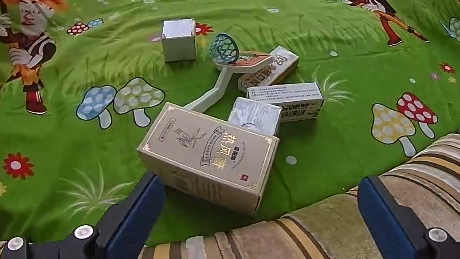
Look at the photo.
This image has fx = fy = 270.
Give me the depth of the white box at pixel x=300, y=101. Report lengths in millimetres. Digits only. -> 256
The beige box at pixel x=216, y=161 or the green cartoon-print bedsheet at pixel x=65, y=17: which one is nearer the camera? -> beige box
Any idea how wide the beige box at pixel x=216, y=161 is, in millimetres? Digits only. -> 64
